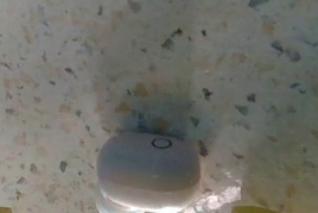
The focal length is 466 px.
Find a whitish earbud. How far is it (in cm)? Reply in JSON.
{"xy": [150, 175], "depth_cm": 8.9}
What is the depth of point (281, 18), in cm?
7.8
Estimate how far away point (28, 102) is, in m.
0.11
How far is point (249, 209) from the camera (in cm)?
8.6
